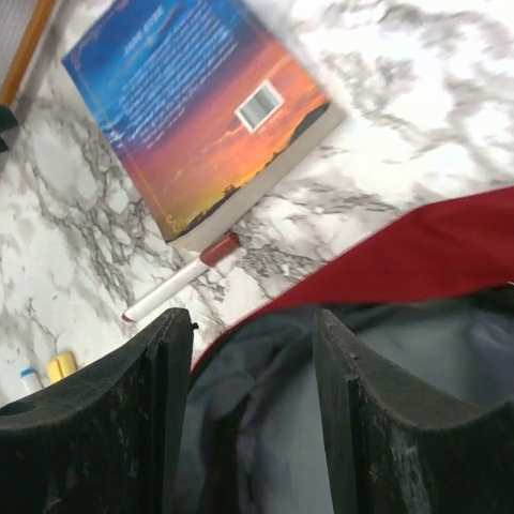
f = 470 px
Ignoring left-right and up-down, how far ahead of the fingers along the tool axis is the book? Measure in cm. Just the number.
21.3
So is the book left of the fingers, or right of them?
left
